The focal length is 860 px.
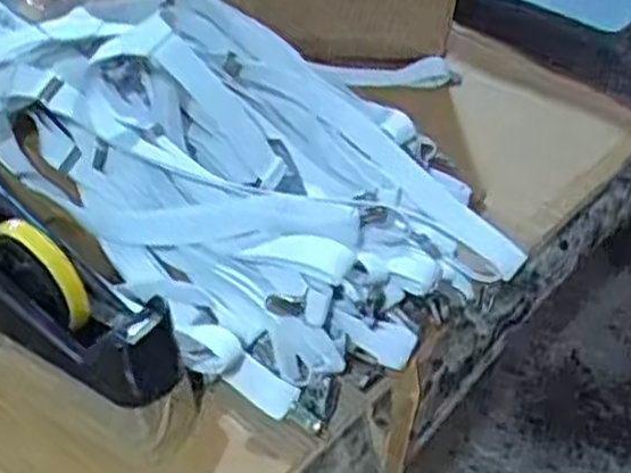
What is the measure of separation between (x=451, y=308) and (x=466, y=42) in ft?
1.27

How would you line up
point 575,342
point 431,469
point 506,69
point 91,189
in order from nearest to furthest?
point 91,189, point 506,69, point 431,469, point 575,342

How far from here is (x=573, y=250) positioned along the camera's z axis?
2.637ft

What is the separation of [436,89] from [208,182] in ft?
1.12

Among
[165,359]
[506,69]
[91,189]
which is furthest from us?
[506,69]

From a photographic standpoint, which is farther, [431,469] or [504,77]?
[431,469]

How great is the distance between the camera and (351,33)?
3.406 feet

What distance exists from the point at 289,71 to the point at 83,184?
0.22 metres

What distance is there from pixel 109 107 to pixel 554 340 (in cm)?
116.4

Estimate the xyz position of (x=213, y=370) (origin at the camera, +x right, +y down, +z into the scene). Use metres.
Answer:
(-0.069, 0.090, 0.578)

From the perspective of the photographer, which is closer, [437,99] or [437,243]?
[437,243]

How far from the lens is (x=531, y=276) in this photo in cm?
75.6

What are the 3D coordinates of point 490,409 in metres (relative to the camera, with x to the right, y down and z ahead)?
(0.312, 0.310, 1.551)

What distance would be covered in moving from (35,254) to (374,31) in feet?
1.89

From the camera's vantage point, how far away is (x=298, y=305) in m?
0.59

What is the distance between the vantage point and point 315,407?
1.935 ft

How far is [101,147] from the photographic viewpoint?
68.9cm

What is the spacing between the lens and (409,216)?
68.7cm

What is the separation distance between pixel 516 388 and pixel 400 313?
98.4 centimetres

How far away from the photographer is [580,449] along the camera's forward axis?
1573 mm

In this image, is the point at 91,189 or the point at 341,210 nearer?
the point at 341,210

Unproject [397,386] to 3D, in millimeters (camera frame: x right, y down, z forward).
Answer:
(59, 108, 622)

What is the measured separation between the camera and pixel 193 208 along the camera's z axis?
0.68 metres
